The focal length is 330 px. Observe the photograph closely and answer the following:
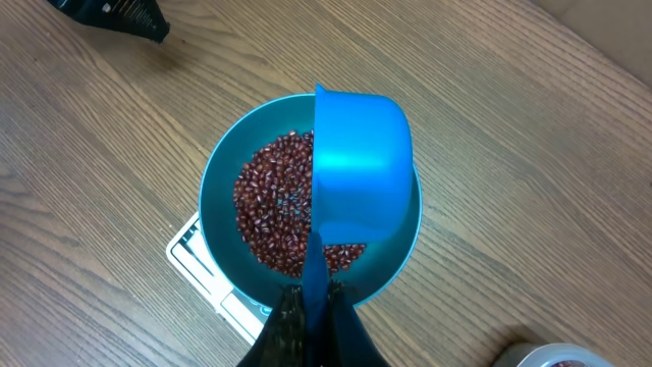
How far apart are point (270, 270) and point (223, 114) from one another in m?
0.182

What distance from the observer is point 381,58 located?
36.8 centimetres

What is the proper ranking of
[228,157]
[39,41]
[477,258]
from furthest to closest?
[39,41] → [477,258] → [228,157]

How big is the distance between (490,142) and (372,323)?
22.7 cm

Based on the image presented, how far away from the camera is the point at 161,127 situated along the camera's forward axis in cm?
36.4

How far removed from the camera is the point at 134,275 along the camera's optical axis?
1.130ft

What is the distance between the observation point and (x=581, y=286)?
0.330 metres

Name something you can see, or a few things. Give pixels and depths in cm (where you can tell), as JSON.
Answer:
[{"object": "bowl", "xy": [209, 204], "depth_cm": 25.8}, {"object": "scale", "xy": [199, 260], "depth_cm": 32.9}, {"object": "scoop", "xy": [363, 168]}, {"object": "beans", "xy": [269, 209], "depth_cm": 29.1}]

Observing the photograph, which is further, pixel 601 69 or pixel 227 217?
pixel 601 69

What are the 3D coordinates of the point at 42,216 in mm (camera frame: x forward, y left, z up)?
(355, 305, -38)

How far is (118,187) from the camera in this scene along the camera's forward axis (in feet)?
1.171

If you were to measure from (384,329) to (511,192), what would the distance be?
19.4cm

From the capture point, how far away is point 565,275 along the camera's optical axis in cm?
33.1

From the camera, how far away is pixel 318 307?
7.7 centimetres

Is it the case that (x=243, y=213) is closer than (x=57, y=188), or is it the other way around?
(x=243, y=213)

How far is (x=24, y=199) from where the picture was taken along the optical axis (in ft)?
1.177

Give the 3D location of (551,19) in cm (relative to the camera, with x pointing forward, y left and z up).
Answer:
(36.8, -25.7, 18.3)

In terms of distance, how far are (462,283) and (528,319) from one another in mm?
73
